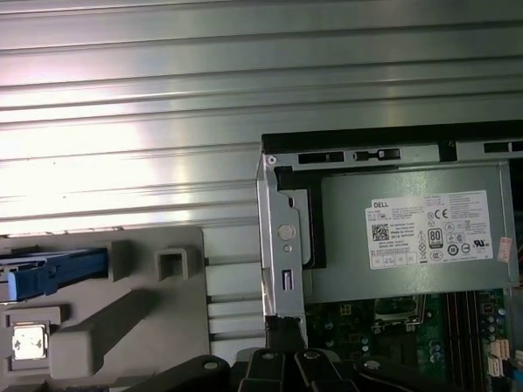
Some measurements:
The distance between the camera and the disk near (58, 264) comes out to 9 inches.
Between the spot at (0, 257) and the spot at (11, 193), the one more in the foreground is the spot at (0, 257).
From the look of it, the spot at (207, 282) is 14 inches from the camera.
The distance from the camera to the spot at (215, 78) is 15 inches.
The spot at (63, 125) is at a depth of 14 inches.
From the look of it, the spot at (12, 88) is 14 inches from the camera.
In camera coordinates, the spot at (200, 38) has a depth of 15 inches.
